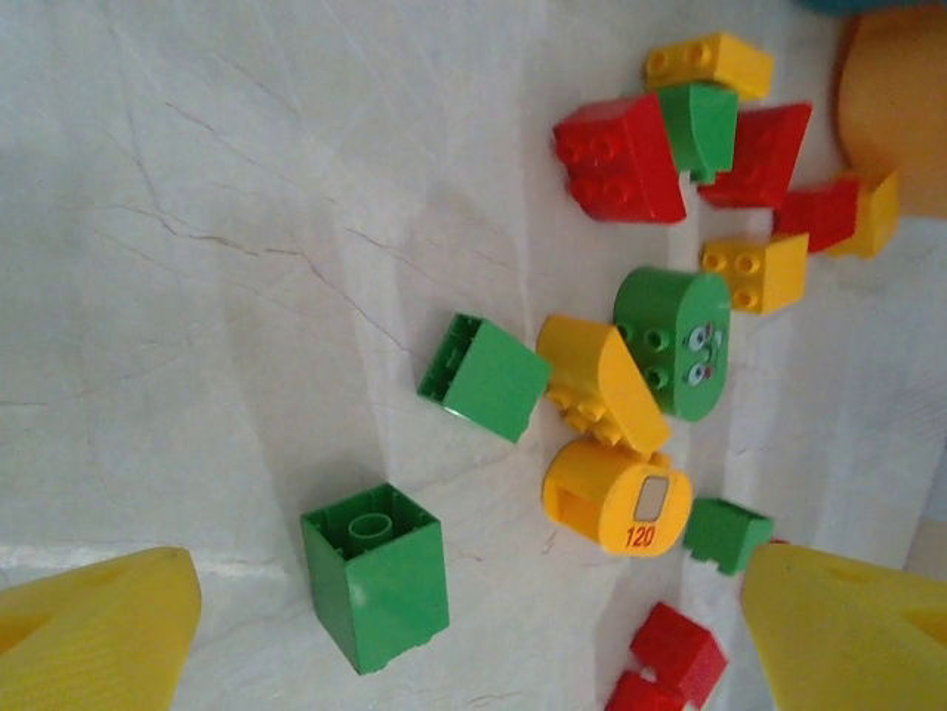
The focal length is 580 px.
Tell me the width of the green block located at 373,544 in the real world. In cm, please. Digits only. 4.2
What's the span of the yellow curved brick located at 600,391 along its longest direction (cm)? Digits only. 5.7
The yellow curved brick located at 600,391 less wide than 2 cm? Write 1 for yes and 0 for no. 0
Give the 3D distance separating the green lego located at 672,314 and the yellow curved brick located at 600,391. In cm, please. Digits only. 4.8
Between the green block located at 373,544 and the green lego located at 672,314, what's closest to the camera? green block
